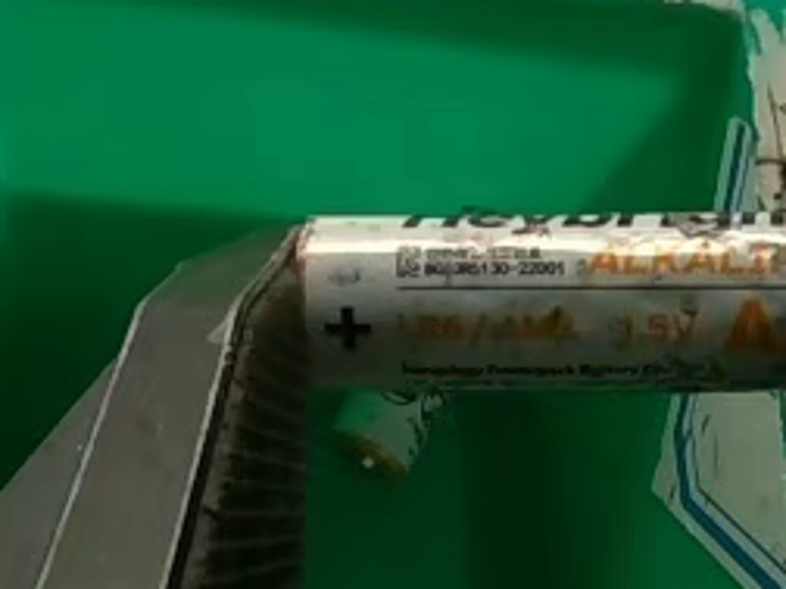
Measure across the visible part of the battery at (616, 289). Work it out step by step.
True size ≈ 1.3 cm
Endpoints: (616, 216), (616, 384)
Size in pixels = 384 - 216 = 168 px
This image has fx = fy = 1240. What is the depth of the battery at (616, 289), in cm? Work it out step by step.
Distance from the camera = focal length × true size / size in pixels = 1240 × 1.3 / 168 = 9.6 cm
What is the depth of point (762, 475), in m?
0.143
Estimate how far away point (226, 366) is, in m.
0.073
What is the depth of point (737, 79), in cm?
16.1
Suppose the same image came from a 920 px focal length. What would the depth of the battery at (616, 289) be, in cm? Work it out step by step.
Distance from the camera = focal length × true size / size in pixels = 920 × 1.3 / 168 = 7.1 cm
